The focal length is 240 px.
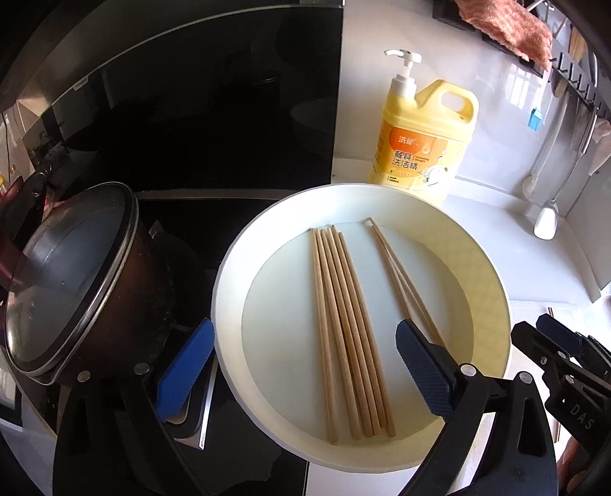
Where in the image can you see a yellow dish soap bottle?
(424, 137)

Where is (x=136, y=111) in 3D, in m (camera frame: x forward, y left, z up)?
(0.245, 0.269, 0.229)

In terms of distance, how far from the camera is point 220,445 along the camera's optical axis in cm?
15.9

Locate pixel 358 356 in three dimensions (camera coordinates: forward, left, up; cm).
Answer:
(19.7, -4.8, -9.3)

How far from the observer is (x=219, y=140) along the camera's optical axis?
0.297m

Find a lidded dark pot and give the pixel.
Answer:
(76, 275)

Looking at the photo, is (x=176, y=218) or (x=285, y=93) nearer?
(x=285, y=93)

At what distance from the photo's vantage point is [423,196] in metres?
0.331

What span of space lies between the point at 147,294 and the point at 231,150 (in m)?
0.251

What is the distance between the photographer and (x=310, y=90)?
23.5 centimetres

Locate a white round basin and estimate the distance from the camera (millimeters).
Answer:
(229, 275), 198 millimeters

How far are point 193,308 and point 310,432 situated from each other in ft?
0.506

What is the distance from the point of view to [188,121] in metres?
0.270

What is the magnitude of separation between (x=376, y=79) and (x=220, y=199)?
32.0cm

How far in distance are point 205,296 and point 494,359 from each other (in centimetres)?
29.6

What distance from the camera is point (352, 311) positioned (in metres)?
0.223

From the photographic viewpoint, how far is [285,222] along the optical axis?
0.260 meters

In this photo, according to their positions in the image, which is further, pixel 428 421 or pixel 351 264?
pixel 351 264

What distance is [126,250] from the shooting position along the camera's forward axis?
4.44 inches

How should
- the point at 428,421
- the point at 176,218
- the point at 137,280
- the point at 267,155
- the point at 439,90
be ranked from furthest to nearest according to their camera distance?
the point at 176,218, the point at 267,155, the point at 439,90, the point at 428,421, the point at 137,280
